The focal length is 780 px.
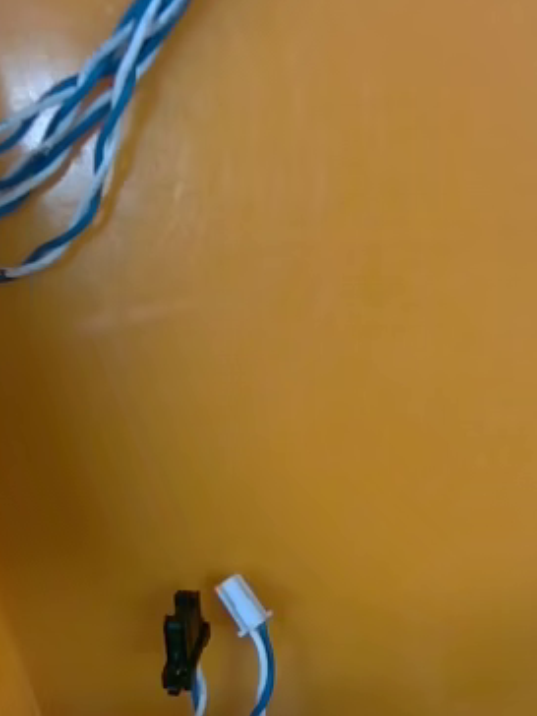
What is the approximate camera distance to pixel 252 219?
103 millimetres

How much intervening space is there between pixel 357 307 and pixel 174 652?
0.179ft

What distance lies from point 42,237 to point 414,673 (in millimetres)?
83

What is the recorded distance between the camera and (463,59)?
0.095m

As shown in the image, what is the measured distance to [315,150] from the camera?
10.0 centimetres

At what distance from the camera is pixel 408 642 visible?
0.368 ft

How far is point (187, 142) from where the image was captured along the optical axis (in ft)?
0.338

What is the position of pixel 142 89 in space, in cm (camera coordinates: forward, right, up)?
(10.2, -1.6, 3.3)

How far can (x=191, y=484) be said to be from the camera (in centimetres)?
11.3

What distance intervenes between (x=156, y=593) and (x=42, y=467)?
26mm

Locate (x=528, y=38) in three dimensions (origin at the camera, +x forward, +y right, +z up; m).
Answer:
(0.094, 0.030, 0.037)

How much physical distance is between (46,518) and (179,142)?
0.058 metres

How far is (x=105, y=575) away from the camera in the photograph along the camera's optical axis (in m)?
0.119

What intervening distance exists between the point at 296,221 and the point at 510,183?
0.027 metres

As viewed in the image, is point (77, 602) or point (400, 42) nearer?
point (400, 42)

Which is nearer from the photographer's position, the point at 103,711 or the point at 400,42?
the point at 400,42

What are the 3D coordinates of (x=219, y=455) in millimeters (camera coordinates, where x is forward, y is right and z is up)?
(111, -7, -14)

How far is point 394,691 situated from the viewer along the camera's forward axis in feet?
0.376

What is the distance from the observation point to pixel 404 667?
11.3 centimetres

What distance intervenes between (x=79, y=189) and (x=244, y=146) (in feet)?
0.073
